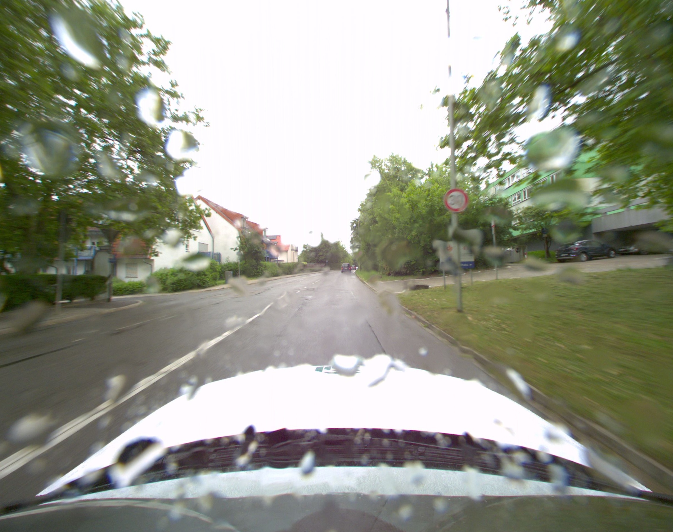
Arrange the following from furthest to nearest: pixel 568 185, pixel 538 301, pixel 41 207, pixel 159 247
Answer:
pixel 159 247
pixel 41 207
pixel 568 185
pixel 538 301

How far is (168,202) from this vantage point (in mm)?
12377

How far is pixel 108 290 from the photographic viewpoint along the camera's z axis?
13.1 metres

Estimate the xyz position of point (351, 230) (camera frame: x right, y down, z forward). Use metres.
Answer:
(3.84, -8.93, 70.04)

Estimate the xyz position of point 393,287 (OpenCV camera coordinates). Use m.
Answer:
(3.43, 1.29, 16.66)

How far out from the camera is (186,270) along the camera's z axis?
21750mm

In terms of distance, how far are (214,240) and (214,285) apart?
1646 cm

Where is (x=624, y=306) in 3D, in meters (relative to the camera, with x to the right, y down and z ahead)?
(6.31, 0.87, 6.07)

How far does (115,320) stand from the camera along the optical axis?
8.14 meters

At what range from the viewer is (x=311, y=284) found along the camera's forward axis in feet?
68.3

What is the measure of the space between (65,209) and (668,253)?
97.1 feet

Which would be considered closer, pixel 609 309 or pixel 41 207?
pixel 609 309

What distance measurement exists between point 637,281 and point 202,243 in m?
37.6

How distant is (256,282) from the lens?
26029mm

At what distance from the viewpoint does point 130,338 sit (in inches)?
226

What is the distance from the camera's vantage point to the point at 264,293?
50.0 ft

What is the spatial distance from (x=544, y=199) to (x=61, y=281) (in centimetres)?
3243

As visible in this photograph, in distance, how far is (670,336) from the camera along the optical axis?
418cm

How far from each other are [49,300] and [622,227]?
35.7 metres

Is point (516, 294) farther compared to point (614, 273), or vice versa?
point (614, 273)

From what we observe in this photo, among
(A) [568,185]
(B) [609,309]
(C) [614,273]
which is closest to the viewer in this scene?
(B) [609,309]

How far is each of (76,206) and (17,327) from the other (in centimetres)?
417
